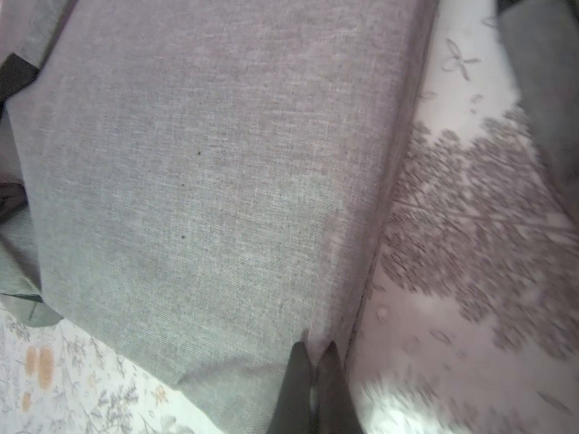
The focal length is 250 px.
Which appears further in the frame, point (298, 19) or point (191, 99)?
point (191, 99)

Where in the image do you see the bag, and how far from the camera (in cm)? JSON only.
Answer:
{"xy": [209, 168], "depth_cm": 11.6}

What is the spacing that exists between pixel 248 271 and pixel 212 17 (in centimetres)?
10.9

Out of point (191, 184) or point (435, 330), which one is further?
point (191, 184)

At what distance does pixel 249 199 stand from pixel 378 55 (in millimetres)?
70

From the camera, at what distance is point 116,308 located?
0.496ft

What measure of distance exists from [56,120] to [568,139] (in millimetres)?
260

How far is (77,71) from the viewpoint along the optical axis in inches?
6.78

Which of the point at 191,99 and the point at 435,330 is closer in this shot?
the point at 435,330

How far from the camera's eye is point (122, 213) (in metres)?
0.14

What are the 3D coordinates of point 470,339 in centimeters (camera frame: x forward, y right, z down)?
(9.3, 7.1, 4.5)

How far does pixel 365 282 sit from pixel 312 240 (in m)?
0.03

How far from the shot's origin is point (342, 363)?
0.347ft

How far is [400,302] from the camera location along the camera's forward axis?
0.11 meters

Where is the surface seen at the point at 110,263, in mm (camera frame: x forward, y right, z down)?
(151, -98, 24)

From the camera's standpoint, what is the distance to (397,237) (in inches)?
4.33

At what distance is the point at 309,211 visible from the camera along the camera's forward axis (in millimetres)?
98

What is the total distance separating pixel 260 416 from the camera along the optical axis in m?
0.12
